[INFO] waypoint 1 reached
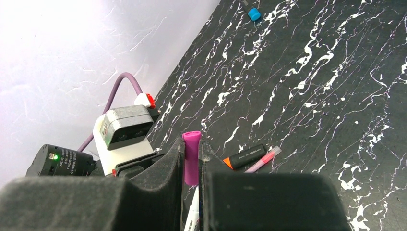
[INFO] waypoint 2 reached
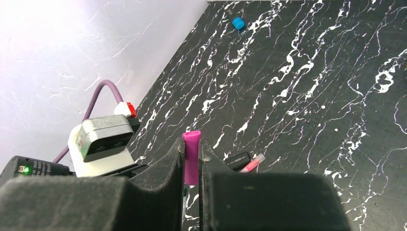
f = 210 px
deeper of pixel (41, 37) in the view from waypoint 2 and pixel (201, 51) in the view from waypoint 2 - Pixel (201, 51) in the view from waypoint 2
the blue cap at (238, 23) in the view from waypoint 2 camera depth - 58 centimeters
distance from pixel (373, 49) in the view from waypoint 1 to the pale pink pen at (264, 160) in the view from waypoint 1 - 28 centimeters
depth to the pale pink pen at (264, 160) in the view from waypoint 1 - 39 centimeters
